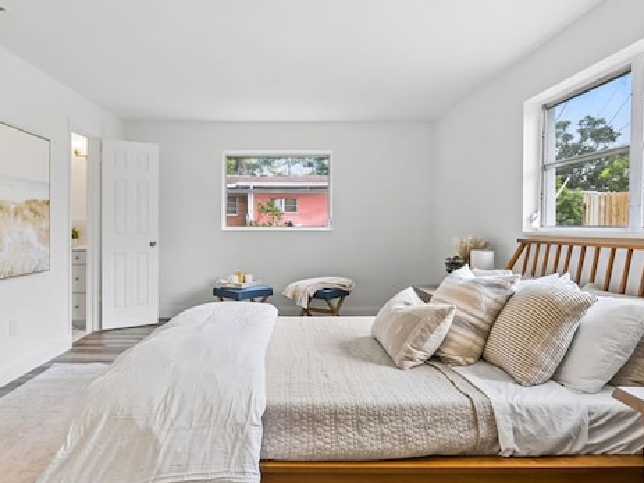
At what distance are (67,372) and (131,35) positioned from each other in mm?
2594

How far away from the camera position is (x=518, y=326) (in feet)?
6.45

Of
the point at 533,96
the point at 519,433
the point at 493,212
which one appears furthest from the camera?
the point at 493,212

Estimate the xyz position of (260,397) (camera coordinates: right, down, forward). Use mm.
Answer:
(-224, 557, 1511)

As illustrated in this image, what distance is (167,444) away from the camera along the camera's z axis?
1.38m

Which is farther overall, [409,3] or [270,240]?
[270,240]

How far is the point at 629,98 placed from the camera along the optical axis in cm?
265

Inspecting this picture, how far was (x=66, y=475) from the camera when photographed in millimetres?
1334

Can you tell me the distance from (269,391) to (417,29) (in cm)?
247

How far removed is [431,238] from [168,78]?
3.57 metres

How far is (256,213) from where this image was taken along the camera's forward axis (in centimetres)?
540

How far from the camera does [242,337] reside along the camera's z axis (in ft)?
6.56

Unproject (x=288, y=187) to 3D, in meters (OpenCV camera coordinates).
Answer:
(-0.45, -0.70, 5.42)

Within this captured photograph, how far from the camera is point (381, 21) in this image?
2.71 metres

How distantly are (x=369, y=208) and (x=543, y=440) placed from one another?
3.98m

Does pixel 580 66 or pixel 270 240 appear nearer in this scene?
pixel 580 66

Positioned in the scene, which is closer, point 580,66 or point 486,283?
point 486,283

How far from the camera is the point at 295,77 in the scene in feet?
12.0

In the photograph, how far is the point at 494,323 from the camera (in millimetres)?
2106

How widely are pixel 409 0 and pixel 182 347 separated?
2251mm

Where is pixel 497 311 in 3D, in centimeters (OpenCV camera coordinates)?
(83, 33, 214)

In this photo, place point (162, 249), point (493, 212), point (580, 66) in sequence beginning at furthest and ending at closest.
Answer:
point (162, 249), point (493, 212), point (580, 66)

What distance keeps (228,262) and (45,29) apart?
3.19 metres
